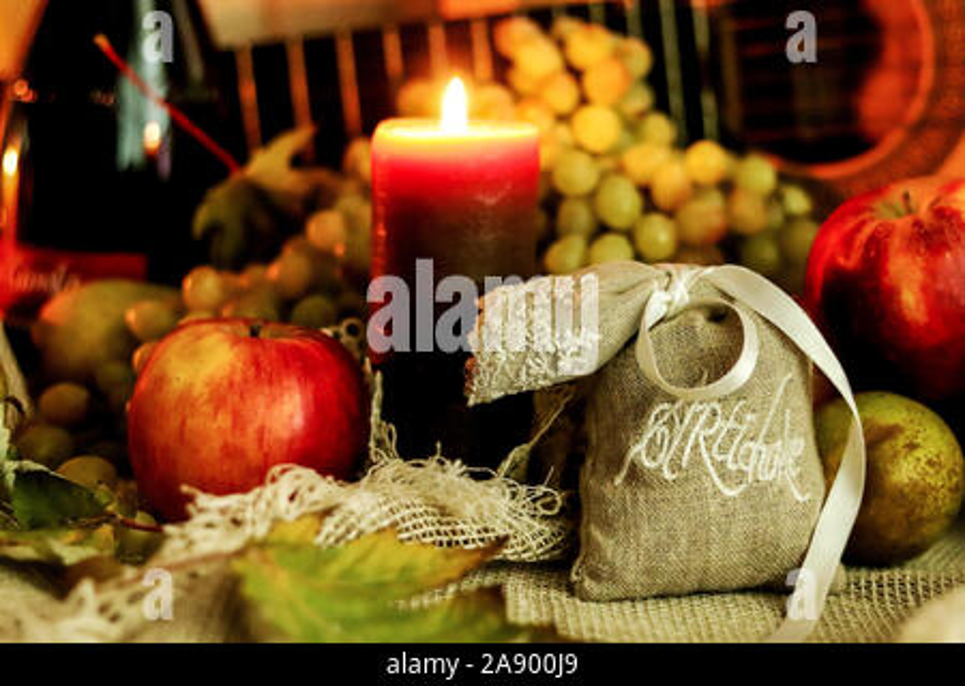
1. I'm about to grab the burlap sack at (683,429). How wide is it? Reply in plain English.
Approximately 10.6 centimetres.
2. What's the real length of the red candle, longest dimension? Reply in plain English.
It measures roughly 12.3 centimetres.
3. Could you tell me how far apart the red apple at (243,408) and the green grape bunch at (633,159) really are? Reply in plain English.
Looks like 21.3 centimetres.
